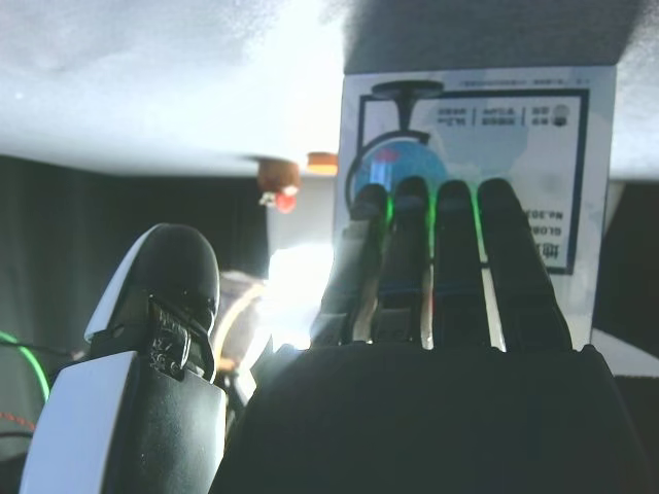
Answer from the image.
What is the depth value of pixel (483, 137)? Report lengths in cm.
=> 17.3 cm
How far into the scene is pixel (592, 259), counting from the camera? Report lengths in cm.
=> 16.2 cm
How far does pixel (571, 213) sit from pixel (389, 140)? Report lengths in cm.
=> 10.4 cm
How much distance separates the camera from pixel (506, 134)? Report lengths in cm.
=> 17.0 cm
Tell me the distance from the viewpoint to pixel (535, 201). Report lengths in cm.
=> 16.7 cm
